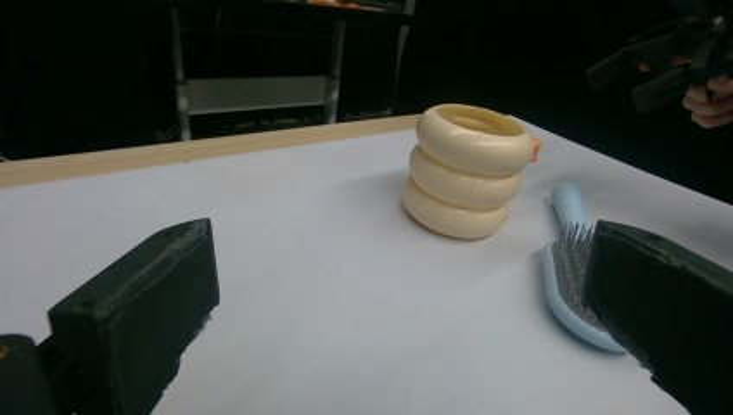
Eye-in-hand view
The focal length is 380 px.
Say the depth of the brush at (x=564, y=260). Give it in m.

0.301 m.

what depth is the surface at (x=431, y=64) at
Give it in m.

1.570 m.

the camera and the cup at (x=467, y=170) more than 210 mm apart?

Yes.

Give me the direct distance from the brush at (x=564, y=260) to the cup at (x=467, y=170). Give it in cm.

10.7 cm.

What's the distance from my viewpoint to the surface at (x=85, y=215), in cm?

29.5 cm.

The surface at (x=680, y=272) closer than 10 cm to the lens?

Yes.

